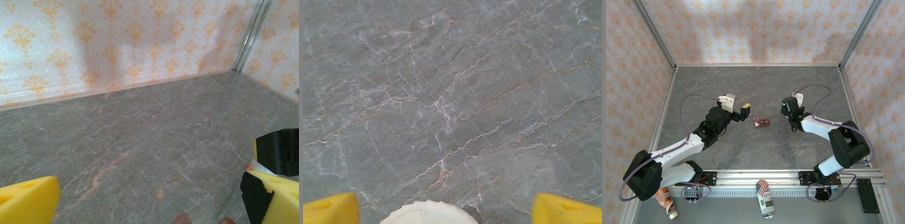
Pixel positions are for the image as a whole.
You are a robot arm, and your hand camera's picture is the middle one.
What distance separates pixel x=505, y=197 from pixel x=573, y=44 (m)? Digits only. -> 0.133
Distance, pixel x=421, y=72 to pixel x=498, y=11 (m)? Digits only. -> 0.089
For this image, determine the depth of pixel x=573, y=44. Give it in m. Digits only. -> 0.204
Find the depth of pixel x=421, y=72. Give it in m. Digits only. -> 0.200
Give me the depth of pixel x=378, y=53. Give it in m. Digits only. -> 0.209
